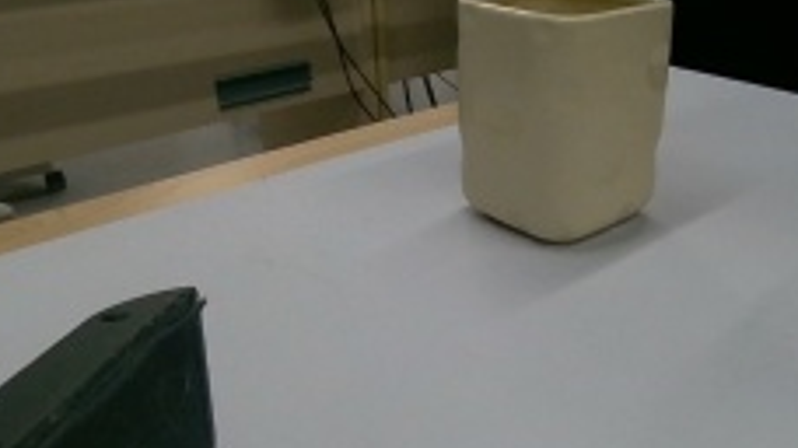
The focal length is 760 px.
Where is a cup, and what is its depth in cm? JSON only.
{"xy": [561, 43], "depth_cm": 31.6}
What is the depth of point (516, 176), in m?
0.359
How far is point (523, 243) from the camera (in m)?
0.373
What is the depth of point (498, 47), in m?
0.336
